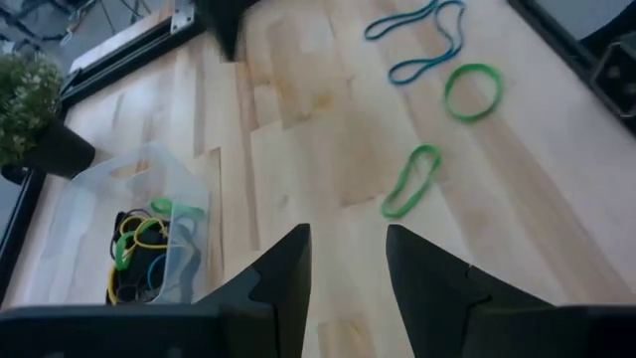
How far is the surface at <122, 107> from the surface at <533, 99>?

59.8 cm

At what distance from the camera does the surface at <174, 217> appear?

30.6 cm

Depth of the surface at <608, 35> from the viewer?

27.5 cm

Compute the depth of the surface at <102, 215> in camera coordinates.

44.1 cm

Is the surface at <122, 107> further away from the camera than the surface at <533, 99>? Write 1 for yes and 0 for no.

1

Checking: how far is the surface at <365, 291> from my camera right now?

26.0 cm

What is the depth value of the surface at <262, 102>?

41.5 cm

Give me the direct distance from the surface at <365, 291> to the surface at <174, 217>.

19.0 cm

